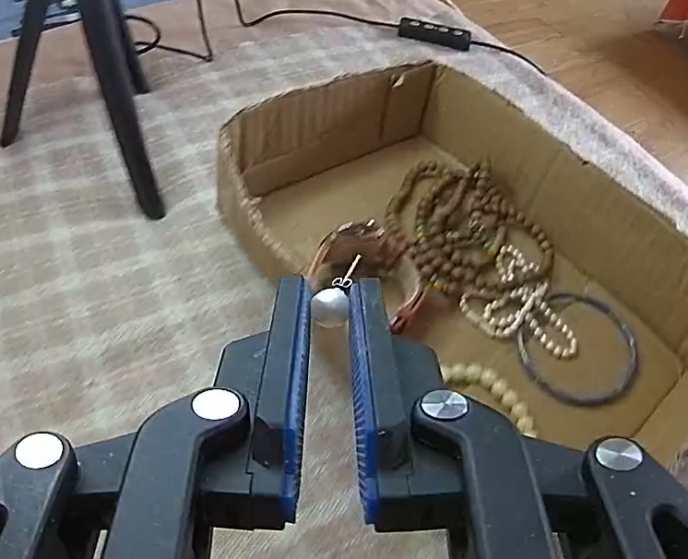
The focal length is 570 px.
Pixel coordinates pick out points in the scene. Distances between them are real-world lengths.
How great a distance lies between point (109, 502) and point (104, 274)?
0.238m

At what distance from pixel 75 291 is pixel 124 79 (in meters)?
0.121

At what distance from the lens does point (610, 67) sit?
4.017ft

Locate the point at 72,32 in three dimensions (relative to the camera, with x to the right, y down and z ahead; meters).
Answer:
(-0.246, -0.211, 0.432)

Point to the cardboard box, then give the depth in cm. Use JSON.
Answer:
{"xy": [569, 201], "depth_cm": 31.8}

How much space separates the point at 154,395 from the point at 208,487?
192mm

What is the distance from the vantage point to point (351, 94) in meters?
0.329

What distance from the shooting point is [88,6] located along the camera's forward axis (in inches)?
10.05

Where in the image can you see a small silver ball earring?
[329,303]

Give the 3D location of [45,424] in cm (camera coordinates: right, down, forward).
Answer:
(-13.4, 7.4, 23.1)

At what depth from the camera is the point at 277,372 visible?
3.65 inches

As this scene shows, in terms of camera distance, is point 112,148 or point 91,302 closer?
point 91,302

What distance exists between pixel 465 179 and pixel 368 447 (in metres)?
0.289

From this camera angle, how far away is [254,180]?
0.323m

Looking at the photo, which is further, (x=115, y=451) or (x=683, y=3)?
(x=683, y=3)

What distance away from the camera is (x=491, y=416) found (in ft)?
0.275

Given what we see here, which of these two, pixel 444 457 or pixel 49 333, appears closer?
pixel 444 457

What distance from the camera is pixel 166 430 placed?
79 millimetres

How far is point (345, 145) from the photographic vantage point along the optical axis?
0.352m
